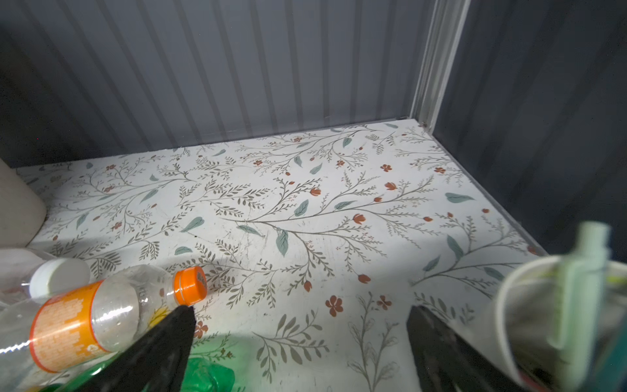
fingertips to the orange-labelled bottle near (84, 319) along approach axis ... 0.053 meters
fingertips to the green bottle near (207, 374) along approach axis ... 0.025 meters
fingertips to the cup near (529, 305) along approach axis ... 0.023 meters
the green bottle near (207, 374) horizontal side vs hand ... Left
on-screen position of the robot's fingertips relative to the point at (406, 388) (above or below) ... Above
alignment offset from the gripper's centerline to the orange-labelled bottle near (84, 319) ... Left 0.180 meters, down 0.079 meters
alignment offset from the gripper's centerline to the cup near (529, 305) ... Right 0.127 meters, down 0.022 meters
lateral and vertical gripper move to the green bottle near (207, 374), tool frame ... Left 0.072 meters, down 0.096 meters
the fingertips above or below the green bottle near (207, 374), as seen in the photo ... Above
